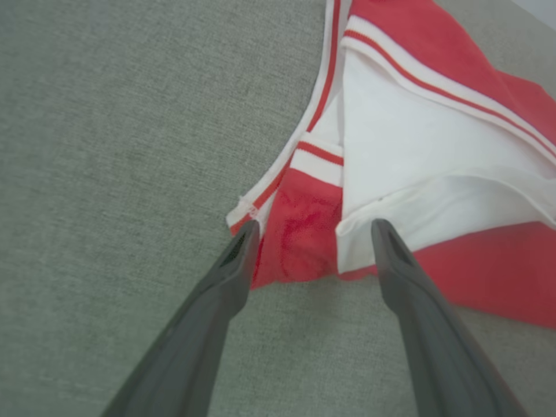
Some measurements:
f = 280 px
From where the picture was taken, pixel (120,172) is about 12.1 cm away.
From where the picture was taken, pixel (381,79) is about 13.5 cm away.
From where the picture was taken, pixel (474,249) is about 13.3 cm away.
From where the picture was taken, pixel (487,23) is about 21.3 cm away.
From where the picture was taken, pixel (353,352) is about 11.8 cm away.
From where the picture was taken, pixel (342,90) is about 13.3 cm away.
